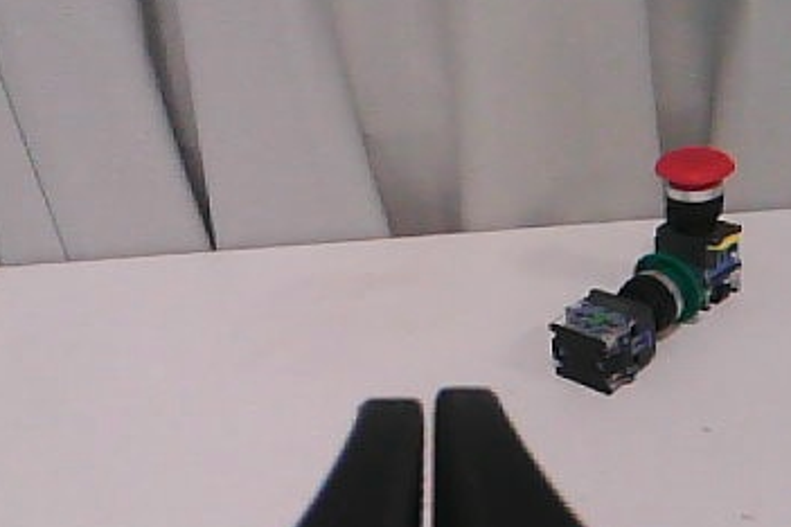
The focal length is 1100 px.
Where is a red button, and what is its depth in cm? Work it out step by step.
Position in the image: (692, 167)
Edges: (656, 168), (733, 168)
Size in pixels = 733 - 656 = 77 px
True size ≈ 3.8 cm
Distance from the camera = focal length * true size / size in pixels = 1100 * 3.8 / 77 = 54.3 cm
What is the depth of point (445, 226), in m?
0.713
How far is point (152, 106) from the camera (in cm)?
67.2
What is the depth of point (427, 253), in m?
0.671
